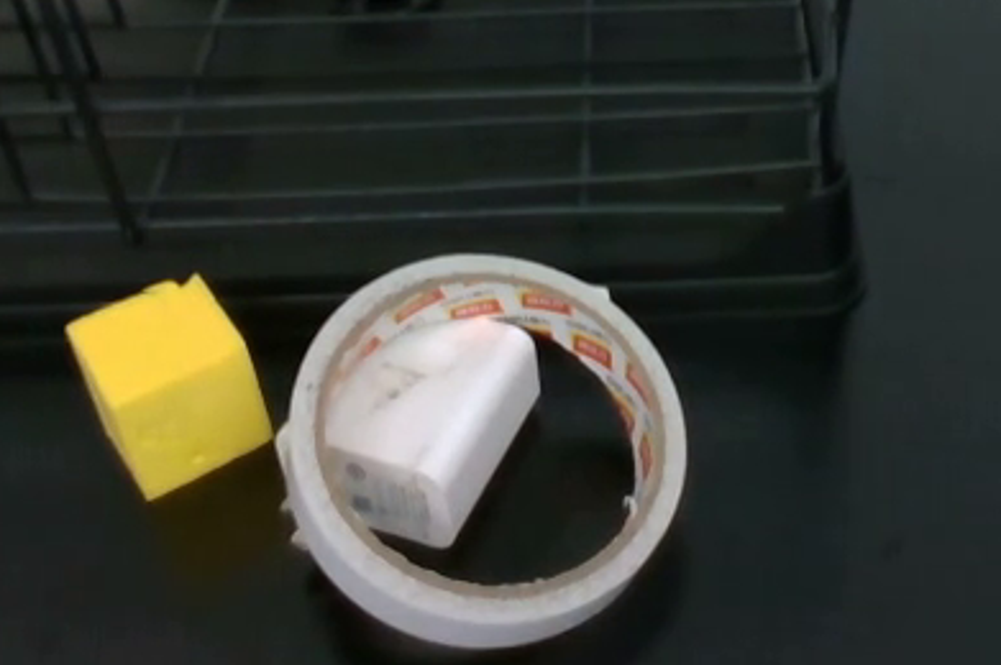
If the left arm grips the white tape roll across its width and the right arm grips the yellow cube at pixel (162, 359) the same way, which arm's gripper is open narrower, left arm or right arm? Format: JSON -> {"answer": "right arm"}
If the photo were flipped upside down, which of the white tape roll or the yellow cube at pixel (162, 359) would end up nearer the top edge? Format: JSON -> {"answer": "the white tape roll"}
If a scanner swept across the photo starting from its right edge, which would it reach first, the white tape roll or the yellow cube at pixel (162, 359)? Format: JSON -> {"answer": "the white tape roll"}
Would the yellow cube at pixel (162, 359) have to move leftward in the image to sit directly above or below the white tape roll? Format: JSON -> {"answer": "no"}
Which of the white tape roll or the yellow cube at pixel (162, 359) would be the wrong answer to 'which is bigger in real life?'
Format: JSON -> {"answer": "the yellow cube"}
